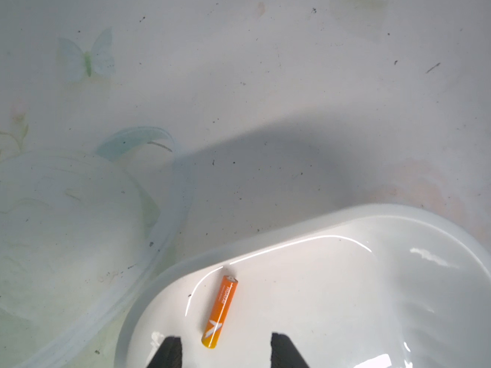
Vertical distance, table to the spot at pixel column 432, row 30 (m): 0.000
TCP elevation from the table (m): 0.069
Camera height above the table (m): 0.164
